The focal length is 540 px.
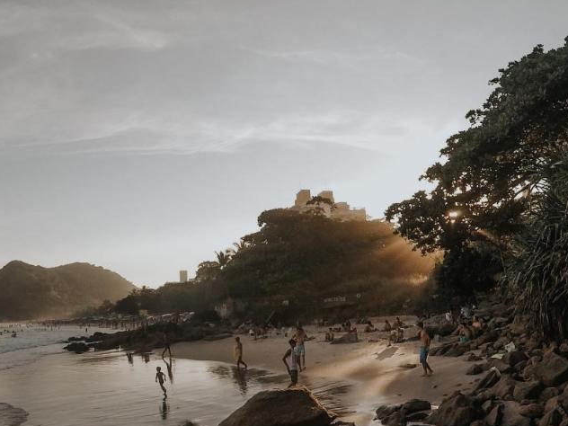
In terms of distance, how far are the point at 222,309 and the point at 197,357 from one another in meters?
22.0

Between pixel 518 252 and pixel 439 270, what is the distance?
616 inches

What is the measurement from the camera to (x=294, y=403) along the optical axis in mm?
10594

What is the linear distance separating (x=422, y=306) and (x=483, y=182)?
11199mm

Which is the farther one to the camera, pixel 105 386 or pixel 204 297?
pixel 204 297

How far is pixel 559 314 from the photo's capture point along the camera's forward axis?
1251 centimetres

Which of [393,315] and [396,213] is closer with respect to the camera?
[396,213]

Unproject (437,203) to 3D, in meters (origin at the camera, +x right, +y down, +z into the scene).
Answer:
(7.55, -0.31, 28.62)

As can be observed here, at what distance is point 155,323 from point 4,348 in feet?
51.2

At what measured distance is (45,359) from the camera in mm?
36119

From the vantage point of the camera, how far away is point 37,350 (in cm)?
4805

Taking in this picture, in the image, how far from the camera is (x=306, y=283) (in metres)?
48.0

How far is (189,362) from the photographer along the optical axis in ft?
100

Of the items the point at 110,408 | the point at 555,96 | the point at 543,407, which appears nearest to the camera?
the point at 543,407

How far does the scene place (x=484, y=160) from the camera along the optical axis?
22.6 m

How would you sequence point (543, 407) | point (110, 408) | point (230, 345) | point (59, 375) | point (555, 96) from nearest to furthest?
1. point (543, 407)
2. point (110, 408)
3. point (555, 96)
4. point (59, 375)
5. point (230, 345)

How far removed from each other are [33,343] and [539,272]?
5788 cm

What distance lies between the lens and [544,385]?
1014cm

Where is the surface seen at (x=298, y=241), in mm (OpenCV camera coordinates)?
(1229, 2858, 51717)

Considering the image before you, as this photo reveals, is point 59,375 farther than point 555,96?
Yes

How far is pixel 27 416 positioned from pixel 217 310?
1663 inches

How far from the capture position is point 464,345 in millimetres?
17732

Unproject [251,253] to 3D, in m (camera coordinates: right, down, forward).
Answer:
(-3.20, 3.97, 50.70)
